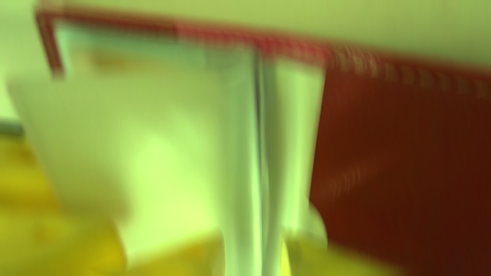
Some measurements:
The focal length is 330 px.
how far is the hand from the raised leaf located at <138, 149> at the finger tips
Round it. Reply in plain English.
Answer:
That's about 4 cm.
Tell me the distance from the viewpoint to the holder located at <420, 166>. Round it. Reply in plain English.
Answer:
Estimated at 7 cm.
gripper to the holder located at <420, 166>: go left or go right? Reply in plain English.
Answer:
For the holder located at <420, 166>, it's right.
